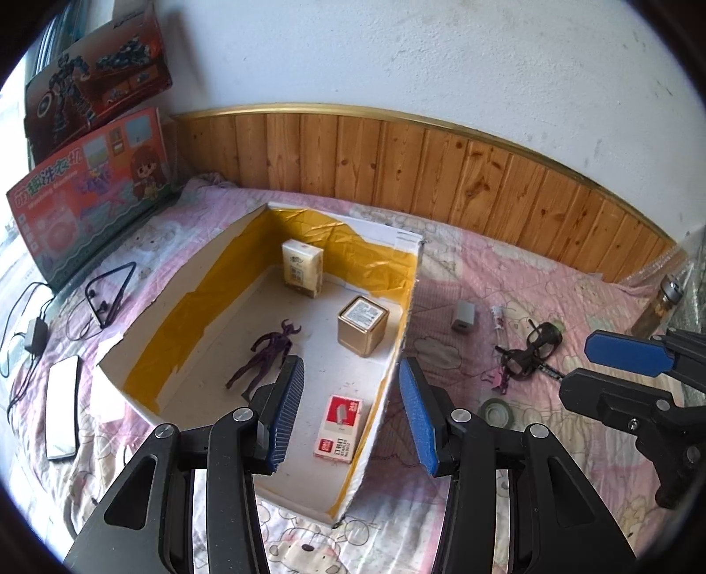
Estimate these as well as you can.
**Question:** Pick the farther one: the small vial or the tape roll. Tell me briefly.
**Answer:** The small vial is the farther one.

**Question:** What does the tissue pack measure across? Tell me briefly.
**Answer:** Maybe 0.059 m.

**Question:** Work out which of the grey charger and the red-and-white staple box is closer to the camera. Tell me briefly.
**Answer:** It looks like the red-and-white staple box is nearer.

